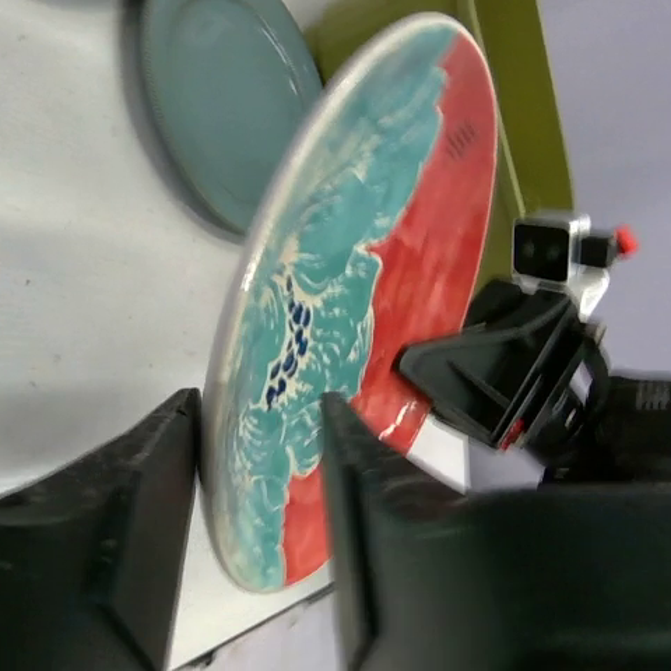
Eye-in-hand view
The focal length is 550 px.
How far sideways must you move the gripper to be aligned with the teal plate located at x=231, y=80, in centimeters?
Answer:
left: 3.4
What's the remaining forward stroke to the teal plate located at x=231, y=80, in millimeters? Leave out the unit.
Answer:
345
